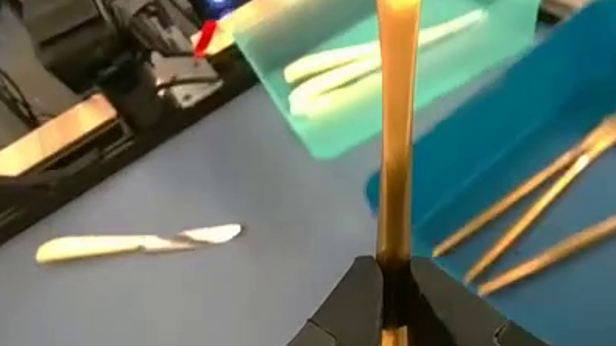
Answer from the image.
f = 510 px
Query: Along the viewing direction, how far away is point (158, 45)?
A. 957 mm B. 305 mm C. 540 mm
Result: C
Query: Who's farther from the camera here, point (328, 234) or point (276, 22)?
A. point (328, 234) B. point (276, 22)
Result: B
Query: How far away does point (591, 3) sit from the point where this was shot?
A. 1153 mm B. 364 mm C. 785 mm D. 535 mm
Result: B
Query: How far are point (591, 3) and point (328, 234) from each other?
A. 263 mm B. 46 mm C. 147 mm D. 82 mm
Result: A
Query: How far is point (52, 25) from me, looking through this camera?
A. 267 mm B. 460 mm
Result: B
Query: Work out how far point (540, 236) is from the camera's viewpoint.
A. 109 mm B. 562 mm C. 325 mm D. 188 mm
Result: C
